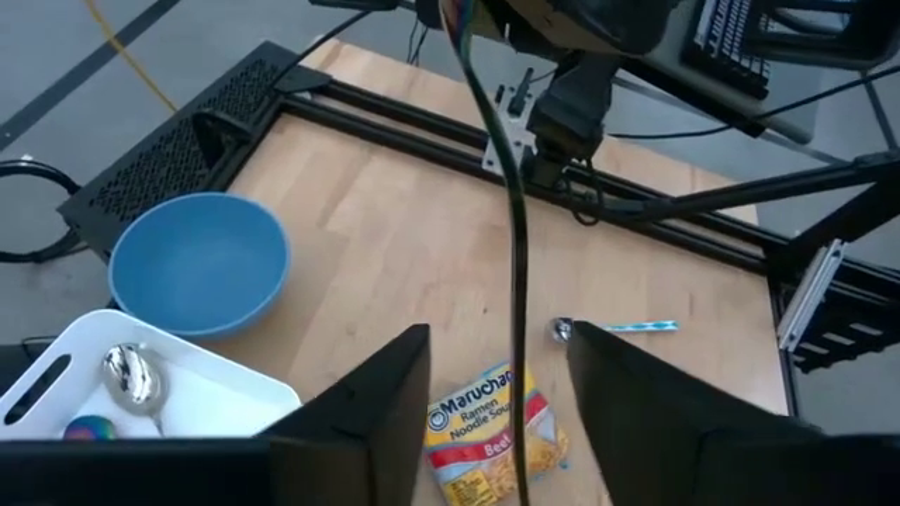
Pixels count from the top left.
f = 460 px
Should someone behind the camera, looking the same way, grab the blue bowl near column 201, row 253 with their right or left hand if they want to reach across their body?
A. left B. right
B
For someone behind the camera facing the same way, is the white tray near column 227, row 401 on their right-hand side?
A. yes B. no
B
